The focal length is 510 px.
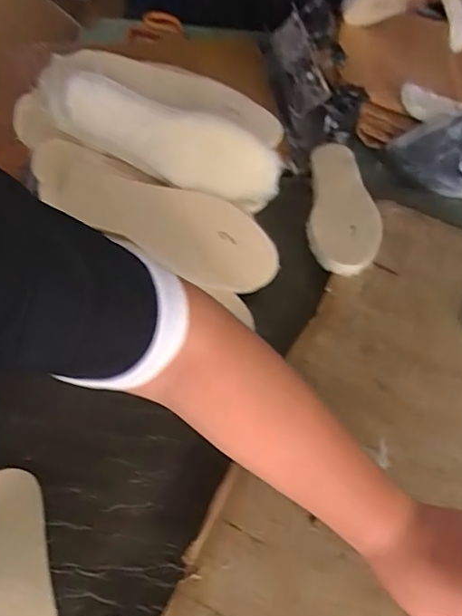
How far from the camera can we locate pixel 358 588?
1.384 ft

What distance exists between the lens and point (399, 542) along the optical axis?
34.9 cm

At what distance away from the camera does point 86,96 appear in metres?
0.626

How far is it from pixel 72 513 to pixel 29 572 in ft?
0.211

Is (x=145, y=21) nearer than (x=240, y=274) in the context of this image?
No

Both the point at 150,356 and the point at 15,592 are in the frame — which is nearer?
the point at 150,356

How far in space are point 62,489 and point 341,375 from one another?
324mm

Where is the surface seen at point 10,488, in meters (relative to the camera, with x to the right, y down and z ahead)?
(-0.225, 0.185, 0.502)

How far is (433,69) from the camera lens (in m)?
1.026

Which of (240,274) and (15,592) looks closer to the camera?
(15,592)

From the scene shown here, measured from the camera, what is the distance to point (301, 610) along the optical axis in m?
0.404

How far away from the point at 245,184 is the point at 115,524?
0.419 meters

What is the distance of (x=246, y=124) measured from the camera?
2.155 feet

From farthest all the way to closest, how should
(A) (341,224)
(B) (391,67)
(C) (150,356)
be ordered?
1. (B) (391,67)
2. (A) (341,224)
3. (C) (150,356)

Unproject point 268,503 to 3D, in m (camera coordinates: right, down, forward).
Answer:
(0.035, 0.180, 0.455)

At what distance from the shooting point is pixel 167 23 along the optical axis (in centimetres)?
107.6

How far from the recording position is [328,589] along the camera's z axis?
41.7 cm

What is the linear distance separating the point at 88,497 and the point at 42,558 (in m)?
0.070

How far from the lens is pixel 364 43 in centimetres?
102.1

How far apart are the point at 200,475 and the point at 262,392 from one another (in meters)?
0.235

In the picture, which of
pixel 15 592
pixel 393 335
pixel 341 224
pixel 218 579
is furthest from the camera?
pixel 341 224

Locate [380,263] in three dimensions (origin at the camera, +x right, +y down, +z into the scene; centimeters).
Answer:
(20.3, -6.0, 69.6)

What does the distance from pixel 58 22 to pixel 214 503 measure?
3.458 ft
